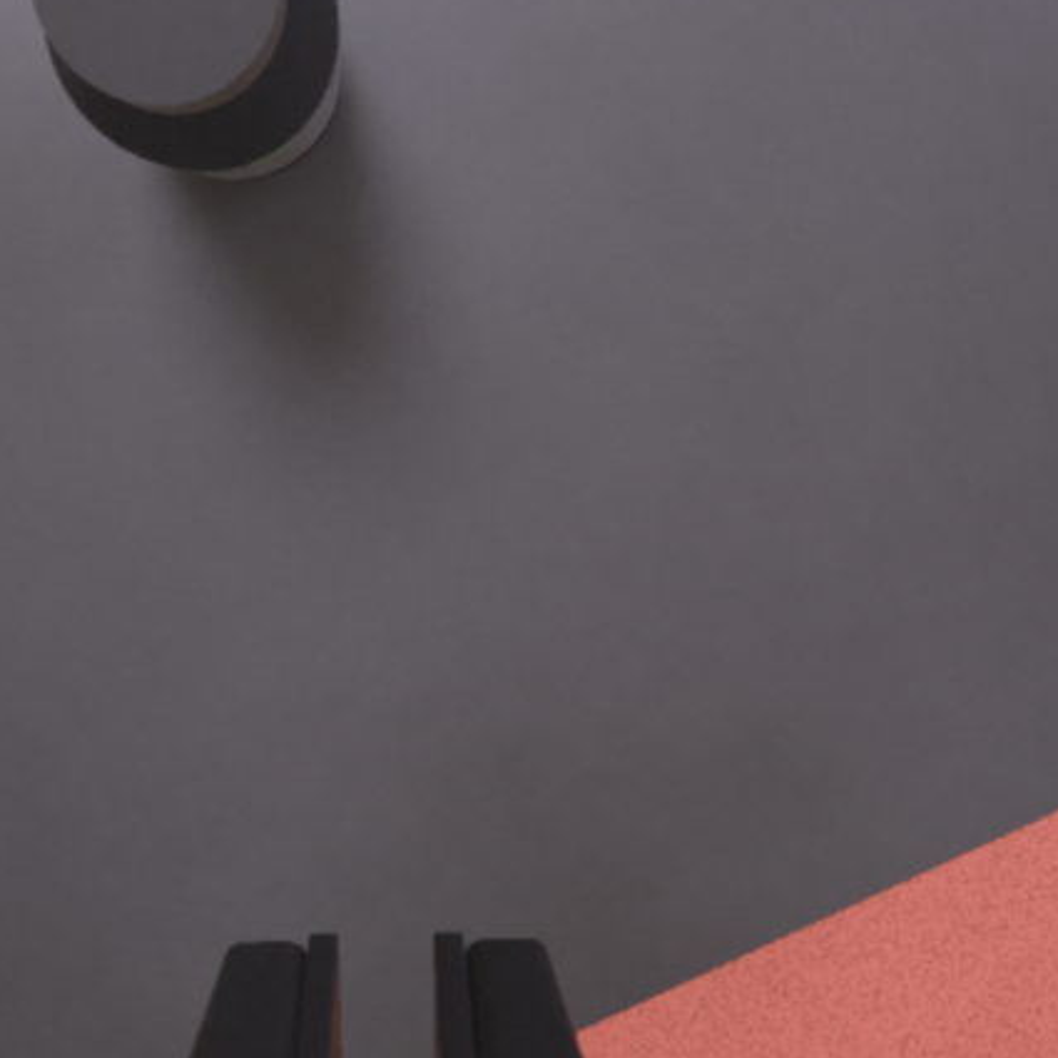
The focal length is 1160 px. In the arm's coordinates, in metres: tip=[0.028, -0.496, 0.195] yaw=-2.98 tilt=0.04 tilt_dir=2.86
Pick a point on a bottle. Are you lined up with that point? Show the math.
Bottle: pixel (190, 23)
Going straight down, the gripper lands at: (364, 511)
Error right in the picture ≈ -0.020 m
Error up in the picture ≈ 0.089 m
Picture right, in the arm's axes = (cos(yaw), sin(yaw)) = (cos(-2.98), sin(-2.98)) = (-0.987, -0.161)
Picture up, in the arm's axes = (-sin(yaw), cos(yaw)) = (0.161, -0.987)
Move = error right × picture right + error up × picture up = -0.020 × (-0.987, -0.161) + 0.089 × (0.161, -0.987) = (0.034, -0.085) m
New position = tip + move = (0.028, -0.496) + (0.034, -0.085) = (0.062, -0.581) m
Length of the move = √(0.034² + (-0.085)²) = 0.092 m
Lined up (within 0.02 m)? 0.092 ≥ 0.02, so no
